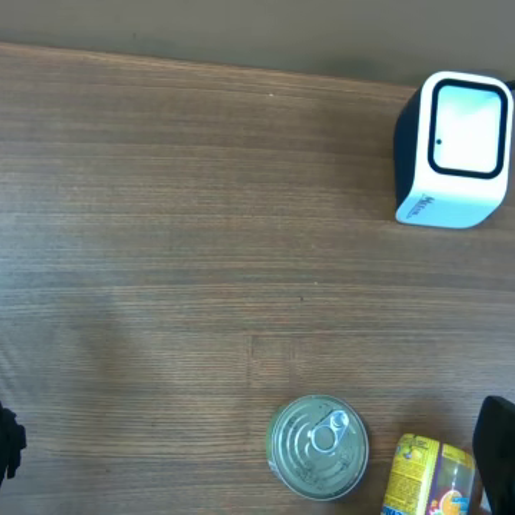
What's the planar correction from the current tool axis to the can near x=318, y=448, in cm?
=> The gripper should go 6 cm right and 21 cm down.
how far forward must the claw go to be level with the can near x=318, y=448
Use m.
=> Approximately 0.18 m.
